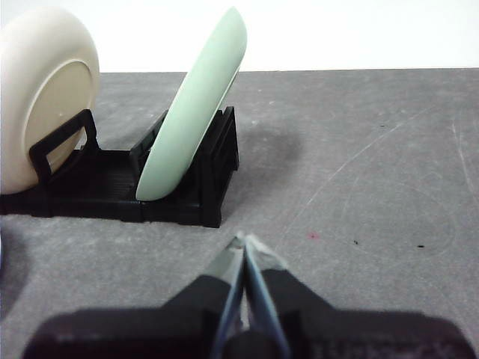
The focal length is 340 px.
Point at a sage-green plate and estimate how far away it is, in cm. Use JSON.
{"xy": [203, 89], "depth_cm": 23.9}
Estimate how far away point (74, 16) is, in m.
0.329
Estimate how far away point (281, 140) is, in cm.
47.0
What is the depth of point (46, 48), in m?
0.287
